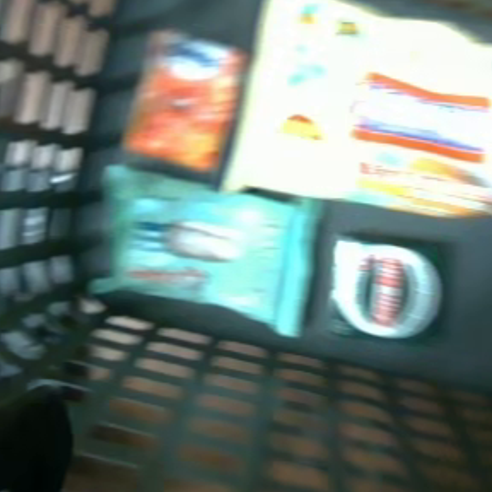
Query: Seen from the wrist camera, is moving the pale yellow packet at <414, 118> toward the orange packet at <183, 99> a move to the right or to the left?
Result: left
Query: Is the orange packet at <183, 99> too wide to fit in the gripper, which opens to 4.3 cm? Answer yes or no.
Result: yes
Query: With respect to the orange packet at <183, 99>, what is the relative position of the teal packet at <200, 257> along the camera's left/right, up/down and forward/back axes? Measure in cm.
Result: right: 0.9 cm; down: 9.3 cm; forward: 0.4 cm
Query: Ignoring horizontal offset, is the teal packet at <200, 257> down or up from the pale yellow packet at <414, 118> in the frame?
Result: down
